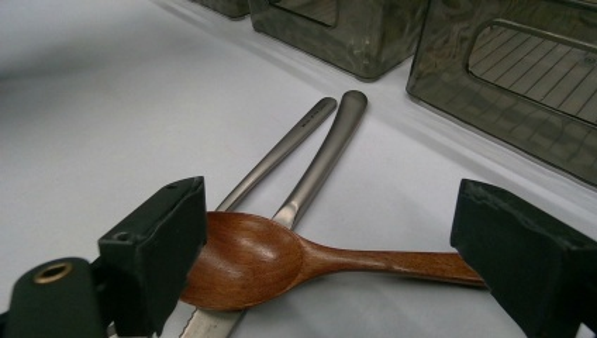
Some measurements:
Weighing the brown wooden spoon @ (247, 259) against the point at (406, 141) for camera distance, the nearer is the brown wooden spoon @ (247, 259).
